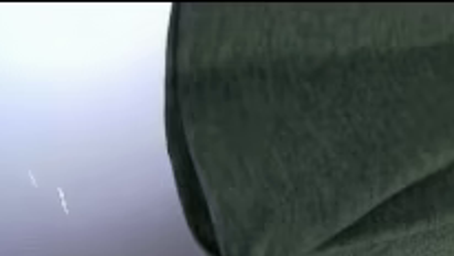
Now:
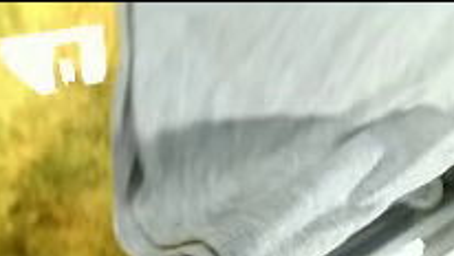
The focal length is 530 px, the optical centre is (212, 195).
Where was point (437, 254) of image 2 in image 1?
out of view
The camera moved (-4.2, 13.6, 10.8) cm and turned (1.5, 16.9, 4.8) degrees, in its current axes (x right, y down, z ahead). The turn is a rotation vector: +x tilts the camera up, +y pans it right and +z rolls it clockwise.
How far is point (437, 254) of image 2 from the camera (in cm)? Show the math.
In image 1: out of view, so can't triangulate
Depth ≈ 48.3 cm
